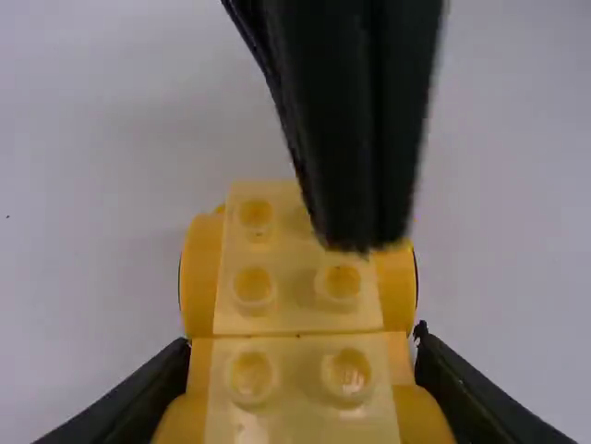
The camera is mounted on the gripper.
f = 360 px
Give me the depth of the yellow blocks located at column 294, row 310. 6.3 cm
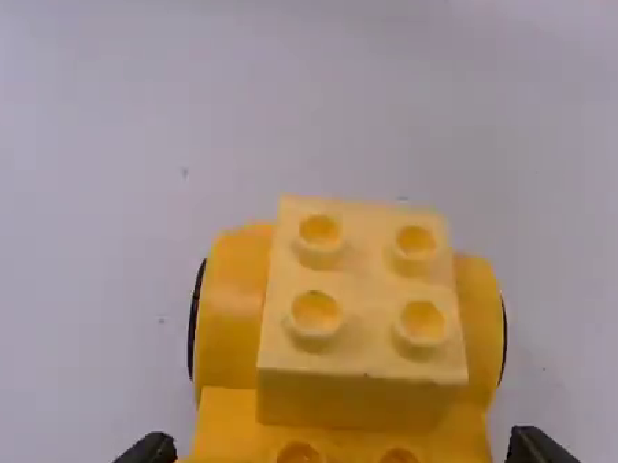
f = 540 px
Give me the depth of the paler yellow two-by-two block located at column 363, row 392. 8.3 cm
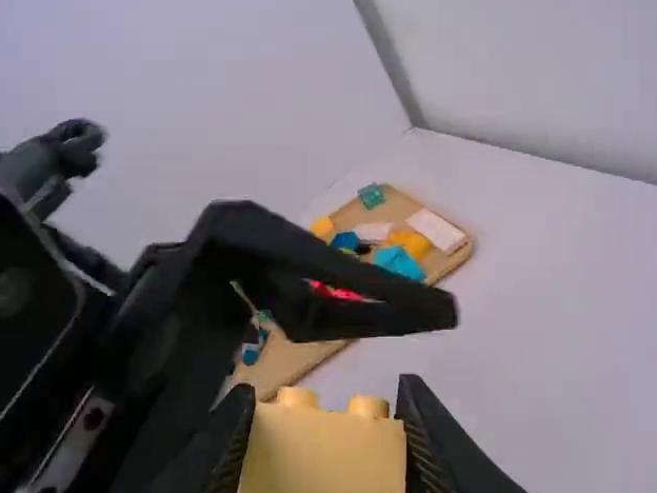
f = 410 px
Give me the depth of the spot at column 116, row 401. 11.3 cm
